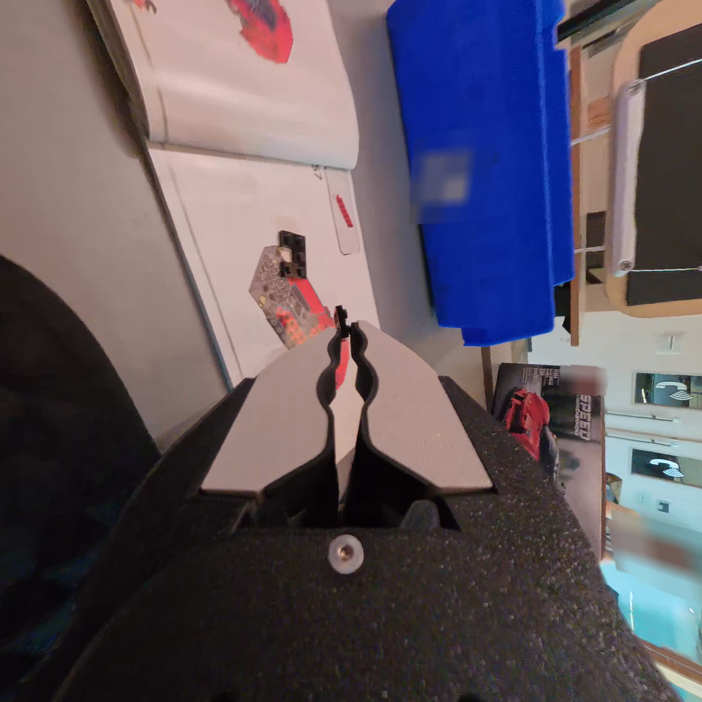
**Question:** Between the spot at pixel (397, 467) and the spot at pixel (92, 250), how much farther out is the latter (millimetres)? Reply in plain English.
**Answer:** 35 mm more distance.

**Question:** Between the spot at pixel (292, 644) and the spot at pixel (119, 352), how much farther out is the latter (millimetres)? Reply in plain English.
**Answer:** 68 mm more distance.

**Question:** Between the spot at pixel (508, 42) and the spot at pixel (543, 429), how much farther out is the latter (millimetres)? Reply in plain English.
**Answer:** 255 mm more distance.

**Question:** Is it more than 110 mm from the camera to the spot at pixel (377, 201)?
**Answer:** Yes

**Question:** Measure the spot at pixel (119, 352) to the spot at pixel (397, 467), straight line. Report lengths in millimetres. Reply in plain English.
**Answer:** About 108 mm.

